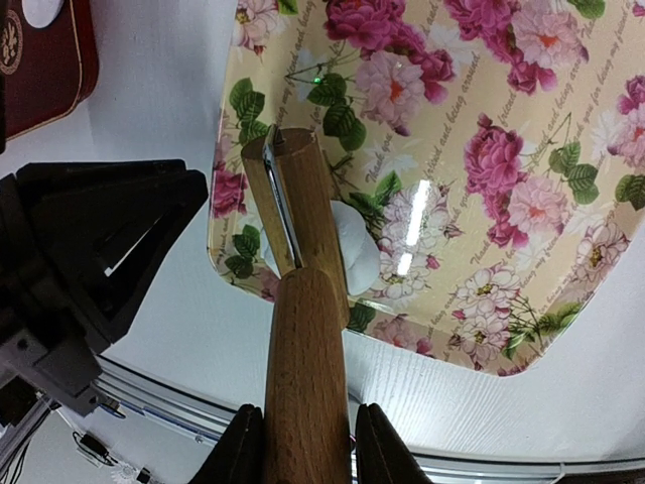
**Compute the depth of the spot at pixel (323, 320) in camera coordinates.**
Roughly 4.3 in from the viewpoint.

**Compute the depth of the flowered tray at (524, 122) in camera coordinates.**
Roughly 5.0 in from the viewpoint.

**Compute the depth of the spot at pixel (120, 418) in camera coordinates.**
Roughly 17.4 in from the viewpoint.

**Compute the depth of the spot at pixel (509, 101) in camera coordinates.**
Roughly 4.9 in from the viewpoint.

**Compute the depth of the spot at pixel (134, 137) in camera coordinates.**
Roughly 7.4 in from the viewpoint.

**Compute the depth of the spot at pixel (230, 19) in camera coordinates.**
Roughly 5.5 in from the viewpoint.

